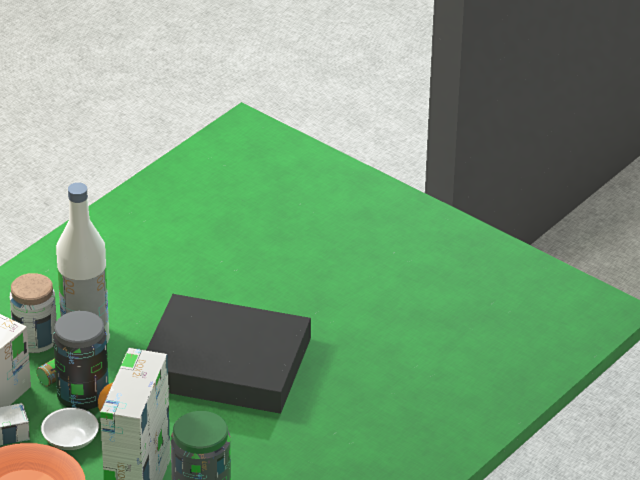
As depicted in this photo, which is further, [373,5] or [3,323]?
[373,5]

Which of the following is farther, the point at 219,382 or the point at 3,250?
the point at 3,250

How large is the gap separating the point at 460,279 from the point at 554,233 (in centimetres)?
120.5

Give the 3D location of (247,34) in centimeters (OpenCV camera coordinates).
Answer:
(-16.7, -47.4, 612.8)

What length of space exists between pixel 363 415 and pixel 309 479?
0.167m

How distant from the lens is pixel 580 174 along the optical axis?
5.576m

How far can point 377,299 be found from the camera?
434.6cm

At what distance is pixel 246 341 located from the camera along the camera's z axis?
4.189 metres

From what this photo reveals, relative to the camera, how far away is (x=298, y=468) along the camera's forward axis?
4030 mm

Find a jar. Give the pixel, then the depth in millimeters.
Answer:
(34,309), 4167 millimeters

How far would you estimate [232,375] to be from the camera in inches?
162.41

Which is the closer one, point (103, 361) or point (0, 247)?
point (103, 361)

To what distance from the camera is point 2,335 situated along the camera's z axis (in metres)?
4.072

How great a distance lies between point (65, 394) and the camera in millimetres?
4107

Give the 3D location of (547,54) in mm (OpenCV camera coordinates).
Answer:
(448, -365, 5233)

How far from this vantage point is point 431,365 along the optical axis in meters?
4.220

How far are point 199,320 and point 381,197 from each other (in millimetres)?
490

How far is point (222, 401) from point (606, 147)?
5.657ft
